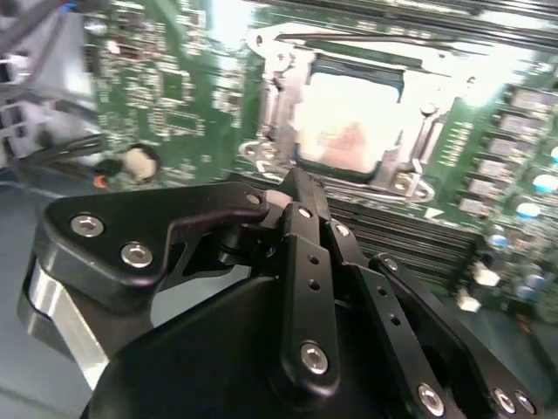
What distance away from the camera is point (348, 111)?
15.9 centimetres

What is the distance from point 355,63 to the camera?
150 mm

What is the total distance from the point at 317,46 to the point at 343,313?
0.116 m

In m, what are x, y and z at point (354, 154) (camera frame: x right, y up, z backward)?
(0.038, 0.026, -0.169)

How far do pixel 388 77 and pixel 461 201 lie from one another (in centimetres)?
7.1

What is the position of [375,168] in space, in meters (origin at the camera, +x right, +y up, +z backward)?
(0.048, 0.020, -0.170)

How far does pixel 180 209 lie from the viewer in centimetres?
8.9

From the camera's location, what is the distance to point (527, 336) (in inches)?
7.48

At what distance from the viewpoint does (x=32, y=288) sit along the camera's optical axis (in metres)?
0.072

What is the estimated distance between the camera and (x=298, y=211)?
4.65 inches

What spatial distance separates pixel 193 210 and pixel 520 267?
183 millimetres

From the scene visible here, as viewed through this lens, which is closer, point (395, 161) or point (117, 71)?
point (395, 161)

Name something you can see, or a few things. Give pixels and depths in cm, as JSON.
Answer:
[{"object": "cpu", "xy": [350, 122], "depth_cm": 16.1}]

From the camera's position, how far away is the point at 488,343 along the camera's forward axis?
0.609ft

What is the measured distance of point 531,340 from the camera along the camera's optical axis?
0.188 m

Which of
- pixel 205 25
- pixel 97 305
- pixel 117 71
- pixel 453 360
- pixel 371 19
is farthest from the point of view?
pixel 117 71

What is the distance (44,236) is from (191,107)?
0.447 ft

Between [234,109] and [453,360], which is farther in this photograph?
[234,109]
